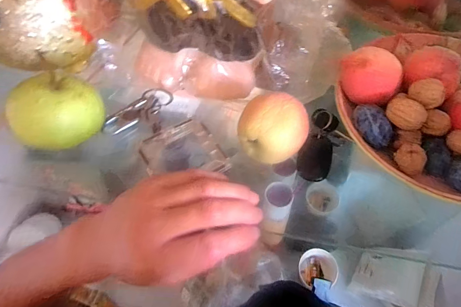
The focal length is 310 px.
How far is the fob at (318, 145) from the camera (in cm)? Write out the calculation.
Opposite edges: (326, 110), (309, 181)
Real size ≈ 8.3 cm
Size in pixels = √((326 - 309)² + (181 - 110)²) = 73 px
Depth = focal length · real size / size in pixels = 310 · 8.3 / 73 = 35.2 cm
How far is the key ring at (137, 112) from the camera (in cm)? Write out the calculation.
Opposite edges: (106, 133), (169, 92)
Real size ≈ 8.6 cm
Size in pixels = √((169 - 106)² + (133 - 92)²) = 75 px
Depth = focal length · real size / size in pixels = 310 · 8.6 / 75 = 35.5 cm
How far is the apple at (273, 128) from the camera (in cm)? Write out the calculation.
Opposite edges: (236, 128), (309, 128)
Real size ≈ 7.4 cm
Size in pixels = 309 - 236 = 73 px
Depth = focal length · real size / size in pixels = 310 · 7.4 / 73 = 31.4 cm
